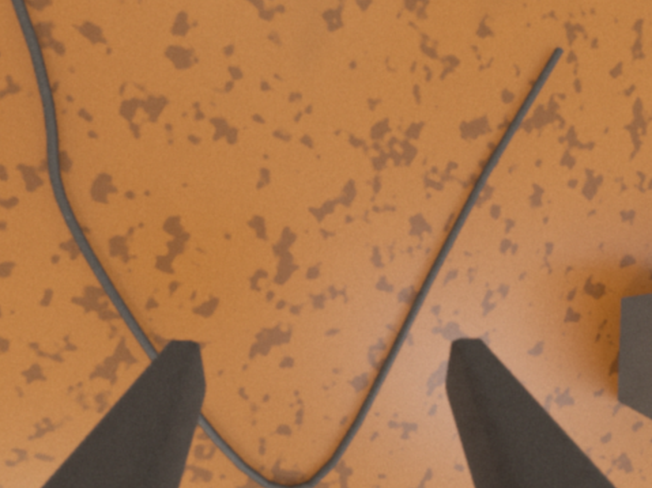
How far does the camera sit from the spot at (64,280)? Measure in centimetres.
In this image, the depth of the spot at (64,280) is roughly 16.9 cm.
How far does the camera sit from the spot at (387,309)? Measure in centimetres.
In this image, the depth of the spot at (387,309) is roughly 20.1 cm.
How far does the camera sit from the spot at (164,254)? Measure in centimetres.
In this image, the depth of the spot at (164,254) is roughly 17.6 cm.
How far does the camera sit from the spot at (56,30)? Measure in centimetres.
In this image, the depth of the spot at (56,30) is roughly 15.8 cm.
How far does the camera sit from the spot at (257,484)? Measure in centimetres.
In this image, the depth of the spot at (257,484) is roughly 19.9 cm.
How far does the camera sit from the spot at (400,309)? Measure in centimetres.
In this image, the depth of the spot at (400,309) is roughly 20.3 cm.
